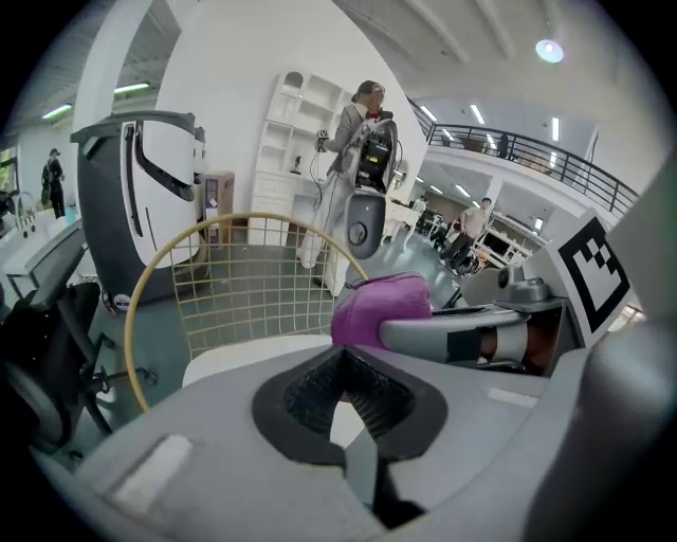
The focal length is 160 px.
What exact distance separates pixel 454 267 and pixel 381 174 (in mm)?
3306

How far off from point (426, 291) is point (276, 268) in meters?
1.385

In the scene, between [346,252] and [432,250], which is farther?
[432,250]

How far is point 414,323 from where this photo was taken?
10.4cm

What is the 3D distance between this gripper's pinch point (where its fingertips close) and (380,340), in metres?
0.031

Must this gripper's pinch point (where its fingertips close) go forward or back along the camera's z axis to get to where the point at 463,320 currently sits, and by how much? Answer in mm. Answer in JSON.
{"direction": "back", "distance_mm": 26}

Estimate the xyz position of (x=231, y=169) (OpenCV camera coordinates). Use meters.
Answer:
(-1.202, -1.098, 1.408)

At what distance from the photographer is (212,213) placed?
1094 mm

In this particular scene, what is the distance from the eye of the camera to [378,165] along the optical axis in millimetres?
866

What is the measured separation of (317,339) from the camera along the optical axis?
0.417 m

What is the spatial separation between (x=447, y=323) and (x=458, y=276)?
3.645 metres

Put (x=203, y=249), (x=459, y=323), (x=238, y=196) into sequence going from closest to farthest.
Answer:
(x=459, y=323) → (x=203, y=249) → (x=238, y=196)

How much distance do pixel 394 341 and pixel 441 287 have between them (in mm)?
2517

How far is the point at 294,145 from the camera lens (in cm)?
154.0

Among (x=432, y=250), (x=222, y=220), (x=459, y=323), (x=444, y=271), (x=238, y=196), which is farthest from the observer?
(x=432, y=250)

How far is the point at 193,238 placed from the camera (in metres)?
0.778

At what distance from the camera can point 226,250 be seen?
1.317 m

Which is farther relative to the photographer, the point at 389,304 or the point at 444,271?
the point at 444,271

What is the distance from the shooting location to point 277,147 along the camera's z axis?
139.2 centimetres

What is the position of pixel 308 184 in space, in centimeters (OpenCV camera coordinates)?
(-30.8, -82.6, 145.0)

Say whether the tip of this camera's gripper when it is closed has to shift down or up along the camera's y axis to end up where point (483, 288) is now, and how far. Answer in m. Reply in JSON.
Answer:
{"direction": "down", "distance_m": 0.044}

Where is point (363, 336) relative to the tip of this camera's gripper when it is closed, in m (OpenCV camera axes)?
(0.012, 0.003, 0.018)

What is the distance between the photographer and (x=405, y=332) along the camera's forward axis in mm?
106

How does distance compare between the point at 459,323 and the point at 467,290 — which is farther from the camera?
the point at 467,290

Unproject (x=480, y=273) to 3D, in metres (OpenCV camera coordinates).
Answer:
(0.742, 0.025, 0.685)

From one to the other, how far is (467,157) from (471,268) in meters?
2.830

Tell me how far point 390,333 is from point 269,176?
157.4cm
